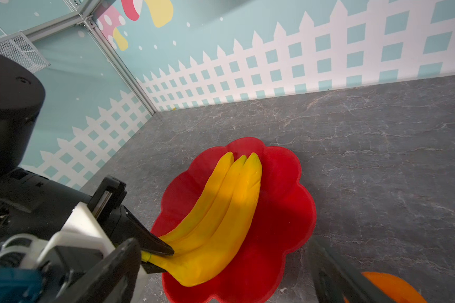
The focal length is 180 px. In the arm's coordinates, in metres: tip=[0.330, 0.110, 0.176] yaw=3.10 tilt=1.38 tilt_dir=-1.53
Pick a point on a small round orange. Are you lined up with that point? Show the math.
Small round orange: pixel (396, 288)
Where the gripper would land if lowered vertically: below the picture
Error right in the picture: about 0.101 m
Error up in the picture: about 0.003 m
Picture right, in the arm's axes = (cos(yaw), sin(yaw)) = (cos(3.10), sin(3.10)) = (-0.999, 0.042)
Picture up, in the arm's axes = (-sin(yaw), cos(yaw)) = (-0.042, -0.999)
Move = error right * picture right + error up * picture up = 0.101 * (-0.999, 0.042) + 0.003 * (-0.042, -0.999) = (-0.101, 0.001) m
Goal = tip + move = (0.330, 0.110) + (-0.101, 0.001) = (0.229, 0.111) m
Length of the move = sqrt((-0.101)^2 + 0.001^2) = 0.101 m
Lined up (within 0.02 m)? 0.101 >= 0.02, so no
